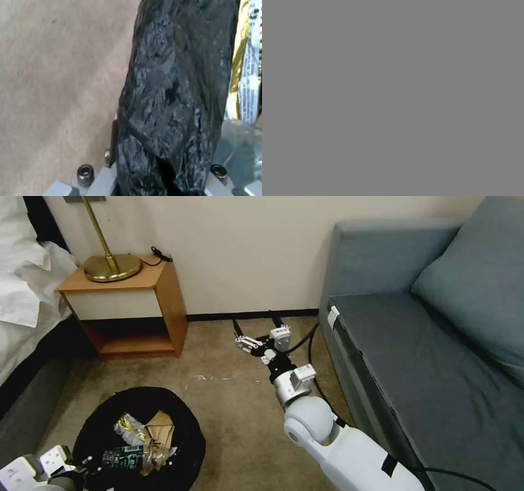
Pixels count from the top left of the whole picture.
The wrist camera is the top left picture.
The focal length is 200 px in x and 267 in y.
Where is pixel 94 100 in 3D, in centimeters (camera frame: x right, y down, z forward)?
(-7.6, 0.4, 40.6)

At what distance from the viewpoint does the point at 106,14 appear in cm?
45.3

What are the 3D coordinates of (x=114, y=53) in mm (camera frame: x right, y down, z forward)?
(-38, -74, 438)

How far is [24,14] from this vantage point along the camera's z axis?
1.339ft

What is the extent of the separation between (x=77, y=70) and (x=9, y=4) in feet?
0.583

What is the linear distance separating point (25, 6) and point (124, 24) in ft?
0.706

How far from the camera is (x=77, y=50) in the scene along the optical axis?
0.419 m

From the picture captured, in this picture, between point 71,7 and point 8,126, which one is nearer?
point 8,126

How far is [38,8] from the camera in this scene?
16.47 inches

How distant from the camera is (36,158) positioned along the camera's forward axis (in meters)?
0.356

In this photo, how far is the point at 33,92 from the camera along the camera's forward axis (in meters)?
0.379

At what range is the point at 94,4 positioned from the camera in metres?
0.452

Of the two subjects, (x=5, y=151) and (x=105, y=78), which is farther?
(x=105, y=78)

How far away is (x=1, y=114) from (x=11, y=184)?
0.333 feet

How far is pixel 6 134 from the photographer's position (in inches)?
13.84

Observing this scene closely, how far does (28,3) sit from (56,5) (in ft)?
0.190
